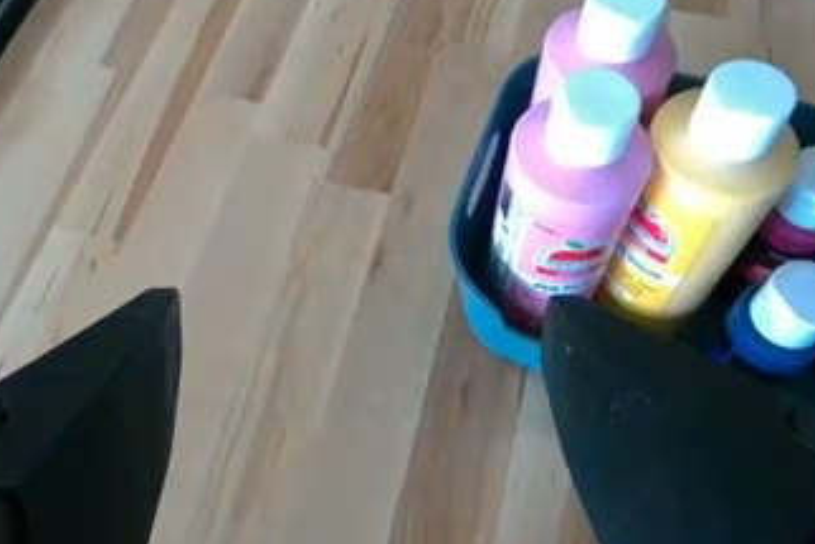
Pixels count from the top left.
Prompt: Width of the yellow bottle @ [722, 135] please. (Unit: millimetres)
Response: Close to 39mm.

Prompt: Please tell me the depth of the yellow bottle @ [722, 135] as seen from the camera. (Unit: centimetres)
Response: 26.5cm or so.

